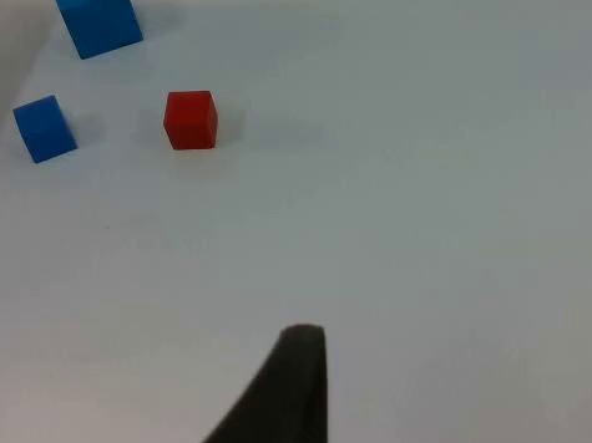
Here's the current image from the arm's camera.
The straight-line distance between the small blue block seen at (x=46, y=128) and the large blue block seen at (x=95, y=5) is 4 inches.
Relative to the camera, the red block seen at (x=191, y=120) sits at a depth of 20 inches.
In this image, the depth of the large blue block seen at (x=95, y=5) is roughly 22 inches.
